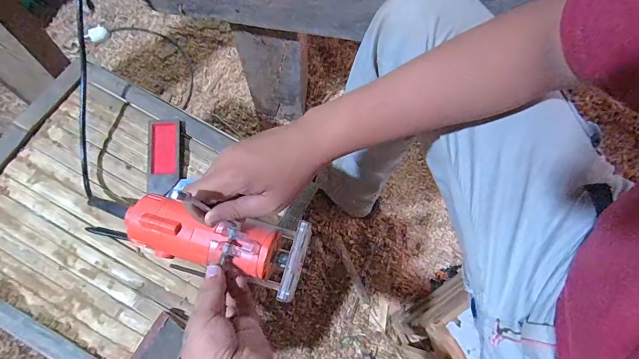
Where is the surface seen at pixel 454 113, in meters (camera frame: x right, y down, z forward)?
(0.134, -0.065, 0.352)

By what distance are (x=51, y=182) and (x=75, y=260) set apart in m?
0.116

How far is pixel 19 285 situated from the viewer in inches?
17.39

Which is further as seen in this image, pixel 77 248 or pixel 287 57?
pixel 287 57

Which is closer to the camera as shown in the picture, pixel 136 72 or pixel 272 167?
pixel 272 167

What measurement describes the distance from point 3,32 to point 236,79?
0.452 m

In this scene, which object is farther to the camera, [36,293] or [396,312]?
[396,312]

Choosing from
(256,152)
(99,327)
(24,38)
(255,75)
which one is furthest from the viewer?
(255,75)

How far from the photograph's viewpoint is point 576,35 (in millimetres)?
281

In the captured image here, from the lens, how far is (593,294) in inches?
10.02

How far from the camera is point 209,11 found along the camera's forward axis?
53.9 centimetres

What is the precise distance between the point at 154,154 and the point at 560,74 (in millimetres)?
478

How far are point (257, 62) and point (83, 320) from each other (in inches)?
19.83

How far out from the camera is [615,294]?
233mm

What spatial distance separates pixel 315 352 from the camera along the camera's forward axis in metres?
0.758

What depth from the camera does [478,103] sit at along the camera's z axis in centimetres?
34.7

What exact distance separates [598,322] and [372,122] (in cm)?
23.0

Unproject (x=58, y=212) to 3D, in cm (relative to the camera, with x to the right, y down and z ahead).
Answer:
(-34.4, 4.4, 47.2)

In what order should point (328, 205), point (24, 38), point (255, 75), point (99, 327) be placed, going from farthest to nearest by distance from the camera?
point (328, 205)
point (255, 75)
point (24, 38)
point (99, 327)

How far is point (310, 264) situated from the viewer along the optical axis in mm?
796

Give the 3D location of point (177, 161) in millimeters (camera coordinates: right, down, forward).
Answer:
(-196, -25, 493)

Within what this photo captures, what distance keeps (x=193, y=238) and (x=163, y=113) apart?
0.204 meters

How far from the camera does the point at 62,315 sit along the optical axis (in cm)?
43.4
